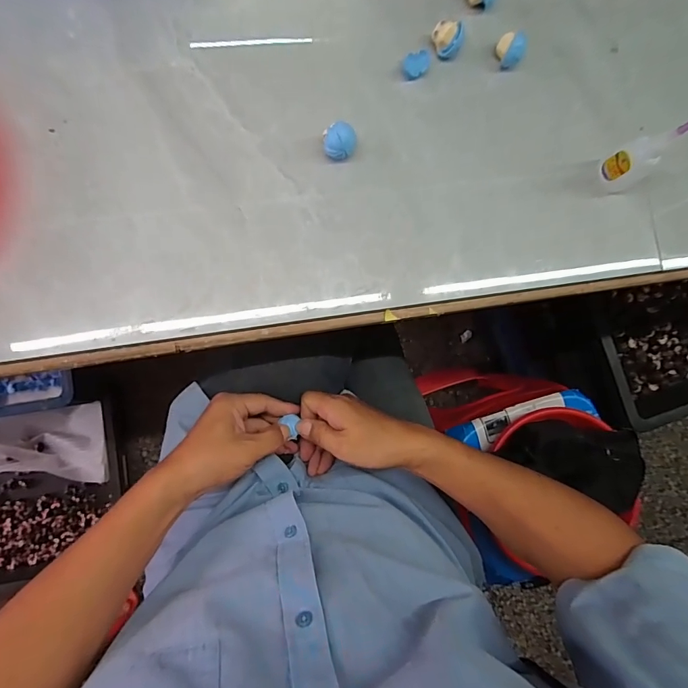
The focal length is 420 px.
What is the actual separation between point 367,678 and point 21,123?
48.4cm

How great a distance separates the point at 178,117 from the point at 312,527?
373mm

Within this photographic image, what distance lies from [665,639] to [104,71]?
0.608m

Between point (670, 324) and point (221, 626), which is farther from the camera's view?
point (670, 324)

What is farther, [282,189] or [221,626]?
[282,189]

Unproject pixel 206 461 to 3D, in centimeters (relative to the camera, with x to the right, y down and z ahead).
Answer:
(-12.4, 10.6, 37.4)

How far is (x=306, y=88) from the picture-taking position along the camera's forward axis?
37.2cm

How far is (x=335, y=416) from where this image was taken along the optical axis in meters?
0.424

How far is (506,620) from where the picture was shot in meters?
1.068

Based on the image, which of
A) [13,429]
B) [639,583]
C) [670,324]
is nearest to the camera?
[639,583]

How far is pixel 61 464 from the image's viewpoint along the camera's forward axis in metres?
0.937

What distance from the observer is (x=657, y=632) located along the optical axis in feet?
0.962

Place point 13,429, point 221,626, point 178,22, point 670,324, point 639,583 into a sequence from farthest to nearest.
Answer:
point 13,429 → point 670,324 → point 178,22 → point 639,583 → point 221,626

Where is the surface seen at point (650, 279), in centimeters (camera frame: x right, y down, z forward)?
(29.6, -6.2, 40.7)

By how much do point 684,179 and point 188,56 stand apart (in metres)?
0.512

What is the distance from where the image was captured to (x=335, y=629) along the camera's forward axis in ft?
0.965

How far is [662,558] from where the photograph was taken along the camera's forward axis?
34.3 cm

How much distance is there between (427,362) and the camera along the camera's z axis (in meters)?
1.125

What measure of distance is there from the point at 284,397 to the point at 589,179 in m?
0.371

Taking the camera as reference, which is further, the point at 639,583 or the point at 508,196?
the point at 508,196

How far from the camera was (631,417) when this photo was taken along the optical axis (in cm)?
73.2

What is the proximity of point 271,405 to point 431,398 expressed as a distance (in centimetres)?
75.7

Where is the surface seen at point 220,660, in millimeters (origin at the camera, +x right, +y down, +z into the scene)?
(-80, 205, 266)
